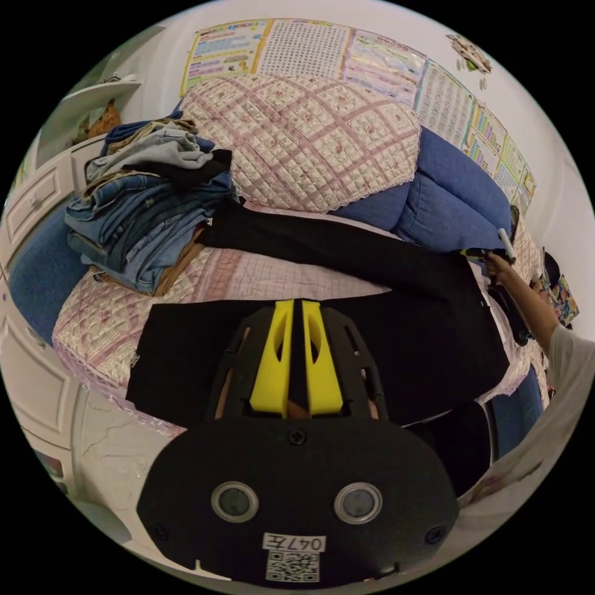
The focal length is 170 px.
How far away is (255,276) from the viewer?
970 mm

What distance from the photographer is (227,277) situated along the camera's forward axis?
3.034 feet

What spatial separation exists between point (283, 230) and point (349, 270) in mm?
583

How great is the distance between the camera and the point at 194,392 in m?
0.546

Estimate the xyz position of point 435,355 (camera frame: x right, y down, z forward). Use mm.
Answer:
(778, 297, 813)

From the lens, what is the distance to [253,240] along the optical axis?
1165 millimetres

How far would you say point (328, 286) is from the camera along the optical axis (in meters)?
1.030

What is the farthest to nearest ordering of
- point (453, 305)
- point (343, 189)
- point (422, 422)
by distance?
point (343, 189)
point (453, 305)
point (422, 422)

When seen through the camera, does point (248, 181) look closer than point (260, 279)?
No

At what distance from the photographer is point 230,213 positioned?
128.8 centimetres

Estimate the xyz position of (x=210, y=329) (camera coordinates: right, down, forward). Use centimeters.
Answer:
(-39.9, 11.0, 70.1)

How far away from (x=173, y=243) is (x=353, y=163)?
62.32 inches

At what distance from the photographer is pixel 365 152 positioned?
3.833ft

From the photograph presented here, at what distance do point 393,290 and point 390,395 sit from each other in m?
0.742

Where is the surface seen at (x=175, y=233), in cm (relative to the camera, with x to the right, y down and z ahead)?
(-78.8, -44.0, 87.5)

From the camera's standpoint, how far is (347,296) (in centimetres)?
100.5

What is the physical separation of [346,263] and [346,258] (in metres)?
0.054

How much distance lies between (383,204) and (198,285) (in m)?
1.807

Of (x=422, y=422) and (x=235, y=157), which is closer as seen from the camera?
(x=422, y=422)

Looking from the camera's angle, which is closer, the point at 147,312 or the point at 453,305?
the point at 147,312

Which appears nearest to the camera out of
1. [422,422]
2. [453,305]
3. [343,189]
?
[422,422]

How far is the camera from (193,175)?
29.30 inches

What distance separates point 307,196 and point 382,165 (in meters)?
0.804
